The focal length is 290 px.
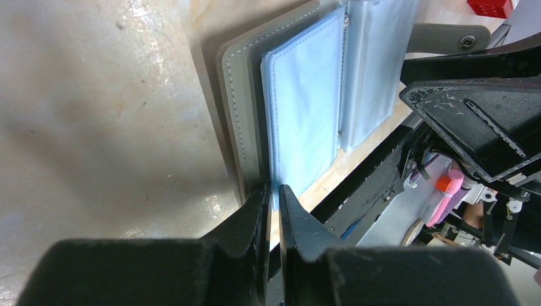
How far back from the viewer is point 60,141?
0.256 feet

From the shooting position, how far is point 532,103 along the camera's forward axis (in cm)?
15.5

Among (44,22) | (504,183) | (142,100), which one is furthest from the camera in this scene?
(504,183)

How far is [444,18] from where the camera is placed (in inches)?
10.06

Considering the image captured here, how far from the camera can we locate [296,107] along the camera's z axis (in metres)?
0.130

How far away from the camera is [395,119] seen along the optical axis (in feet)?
0.905

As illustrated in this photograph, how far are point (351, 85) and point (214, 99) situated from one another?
0.289 feet

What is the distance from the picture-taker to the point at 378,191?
1.091 feet

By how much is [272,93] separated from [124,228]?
7.6 cm

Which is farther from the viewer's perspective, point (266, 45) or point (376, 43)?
point (376, 43)

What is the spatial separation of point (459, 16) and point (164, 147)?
12.66 inches

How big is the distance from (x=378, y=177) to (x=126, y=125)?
0.923ft

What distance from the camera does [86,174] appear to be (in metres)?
0.087

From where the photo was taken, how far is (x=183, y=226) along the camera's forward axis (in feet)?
0.420

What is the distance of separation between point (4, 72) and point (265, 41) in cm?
7.7

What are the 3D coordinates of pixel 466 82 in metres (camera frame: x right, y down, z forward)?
(0.111, -0.040, 0.159)

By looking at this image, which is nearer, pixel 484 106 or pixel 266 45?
pixel 266 45

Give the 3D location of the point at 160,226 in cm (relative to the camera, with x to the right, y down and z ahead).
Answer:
(-4.6, 3.1, 11.8)

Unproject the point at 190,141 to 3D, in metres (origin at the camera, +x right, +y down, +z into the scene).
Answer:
(-0.031, -0.004, 0.111)

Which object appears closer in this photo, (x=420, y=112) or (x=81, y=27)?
(x=81, y=27)

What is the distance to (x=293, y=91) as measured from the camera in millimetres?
124

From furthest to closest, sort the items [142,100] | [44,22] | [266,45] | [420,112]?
[420,112] > [266,45] > [142,100] > [44,22]

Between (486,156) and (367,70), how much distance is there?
0.098 meters
